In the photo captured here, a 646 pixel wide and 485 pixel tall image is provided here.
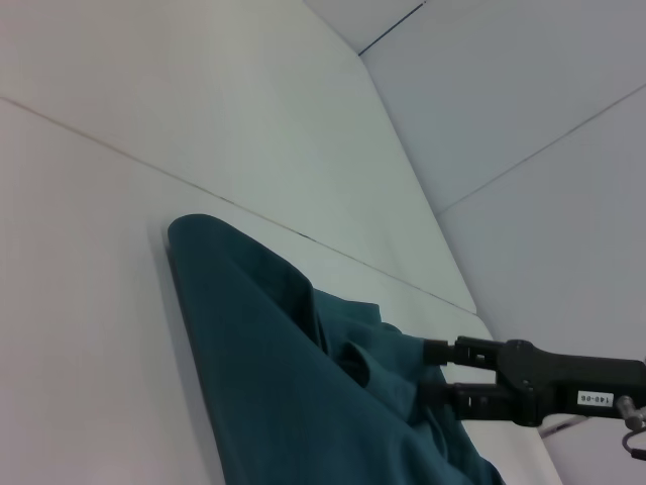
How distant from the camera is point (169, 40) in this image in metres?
0.57

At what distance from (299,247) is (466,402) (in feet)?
0.64

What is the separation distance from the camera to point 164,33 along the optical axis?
22.27 inches

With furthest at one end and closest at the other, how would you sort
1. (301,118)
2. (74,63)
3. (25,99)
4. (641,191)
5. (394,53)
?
(394,53) → (641,191) → (301,118) → (74,63) → (25,99)

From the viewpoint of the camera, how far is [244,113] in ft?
2.02

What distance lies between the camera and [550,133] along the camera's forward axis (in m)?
0.95

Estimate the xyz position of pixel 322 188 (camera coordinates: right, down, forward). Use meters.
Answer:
(0.007, -0.064, 0.681)

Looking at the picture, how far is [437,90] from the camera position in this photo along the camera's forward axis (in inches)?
42.52

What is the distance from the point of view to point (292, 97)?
2.491 feet

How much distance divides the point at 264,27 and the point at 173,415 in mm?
616

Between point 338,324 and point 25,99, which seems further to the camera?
point 338,324

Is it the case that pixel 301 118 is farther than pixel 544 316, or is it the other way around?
pixel 544 316

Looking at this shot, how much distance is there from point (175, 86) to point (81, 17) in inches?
3.56

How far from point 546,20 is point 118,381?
3.016 feet

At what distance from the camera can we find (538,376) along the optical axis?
1.541 ft

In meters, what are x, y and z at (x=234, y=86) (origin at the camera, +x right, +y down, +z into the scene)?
(-0.084, -0.164, 0.634)

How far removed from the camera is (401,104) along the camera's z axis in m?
1.12

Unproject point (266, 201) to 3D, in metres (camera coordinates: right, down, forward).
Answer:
(-0.045, -0.041, 0.554)

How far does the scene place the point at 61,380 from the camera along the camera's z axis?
288 mm

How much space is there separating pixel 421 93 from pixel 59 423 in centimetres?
94.4

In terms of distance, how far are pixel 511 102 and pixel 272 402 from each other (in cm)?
79.2

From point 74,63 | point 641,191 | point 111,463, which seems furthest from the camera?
point 641,191
